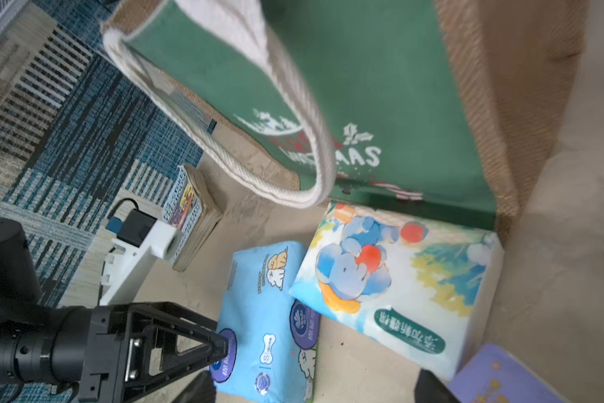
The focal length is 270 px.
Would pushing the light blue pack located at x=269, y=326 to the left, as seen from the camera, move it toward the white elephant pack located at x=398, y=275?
No

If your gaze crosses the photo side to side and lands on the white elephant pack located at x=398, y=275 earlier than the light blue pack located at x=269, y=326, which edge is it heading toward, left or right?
Left

